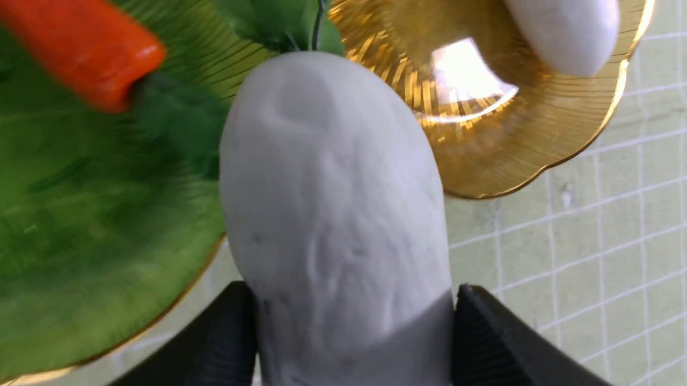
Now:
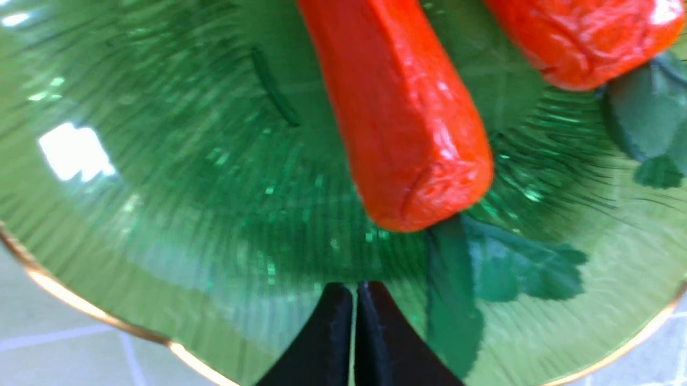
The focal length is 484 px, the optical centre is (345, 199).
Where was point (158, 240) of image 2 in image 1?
out of view
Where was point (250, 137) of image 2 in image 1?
out of view
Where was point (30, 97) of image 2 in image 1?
out of view
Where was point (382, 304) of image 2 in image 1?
on the gripper
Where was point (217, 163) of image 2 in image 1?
out of view
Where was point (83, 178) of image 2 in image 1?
out of view
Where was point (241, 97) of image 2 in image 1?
out of view
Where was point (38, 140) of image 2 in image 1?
out of view
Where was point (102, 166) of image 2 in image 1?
out of view
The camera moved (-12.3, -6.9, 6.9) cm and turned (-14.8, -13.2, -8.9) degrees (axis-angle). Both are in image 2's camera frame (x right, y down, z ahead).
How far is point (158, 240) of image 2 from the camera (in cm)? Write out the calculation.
In image 1: out of view, so can't triangulate
Depth ~ 14.6 cm
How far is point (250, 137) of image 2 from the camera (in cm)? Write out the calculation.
In image 1: out of view, so can't triangulate
Depth ~ 15.6 cm
